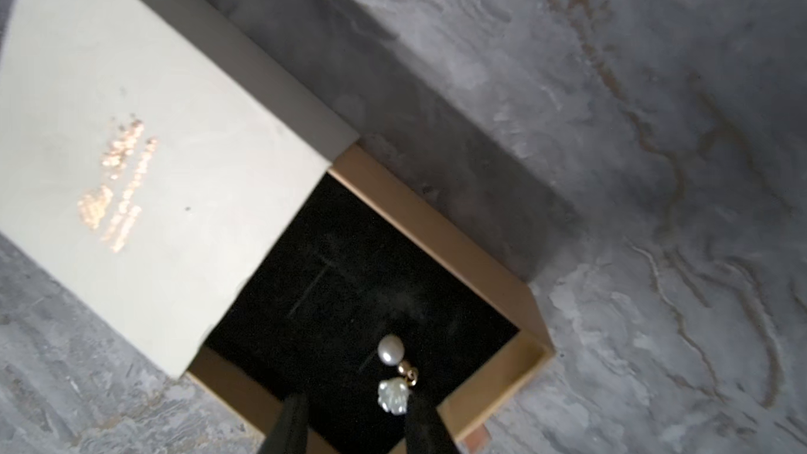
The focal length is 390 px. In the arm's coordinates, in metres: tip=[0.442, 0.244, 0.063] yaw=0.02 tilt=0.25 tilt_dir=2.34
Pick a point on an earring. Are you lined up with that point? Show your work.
Earring: at (395, 390)
Spot straight below the gripper: (380, 334)
Offset right in the picture ≈ 0.006 m
Offset up in the picture ≈ -0.018 m
Picture right, in the arm's axes = (cos(yaw), sin(yaw)) = (cos(0.02), sin(0.02)) = (1.000, 0.020)
Picture up, in the arm's axes = (-sin(yaw), cos(yaw)) = (-0.020, 1.000)
Move = offset right · picture right + offset up · picture up = 0.006 · (1.000, 0.020) + (-0.018) · (-0.020, 1.000) = (0.006, -0.018) m
Goal = tip + move = (0.442, 0.244) + (0.006, -0.018) = (0.448, 0.226) m
Length of the move = √(0.006² + (-0.018)²) = 0.019 m
Lined up (within 0.02 m)? 0.019 < 0.02, so yes
